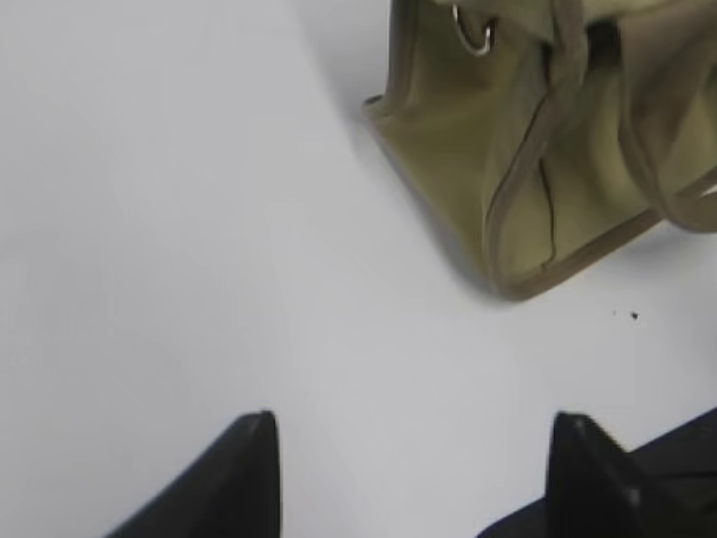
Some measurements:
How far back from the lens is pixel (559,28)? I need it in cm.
Close to 23.5 centimeters.
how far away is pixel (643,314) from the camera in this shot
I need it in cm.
I'd estimate 37.3 centimeters.
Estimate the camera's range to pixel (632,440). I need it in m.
Roughly 0.348 meters.
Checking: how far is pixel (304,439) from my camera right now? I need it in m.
It's roughly 0.355 meters from the lens.
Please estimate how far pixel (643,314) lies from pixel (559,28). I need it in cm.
Looks like 18.7 centimeters.
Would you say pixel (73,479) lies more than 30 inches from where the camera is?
nope
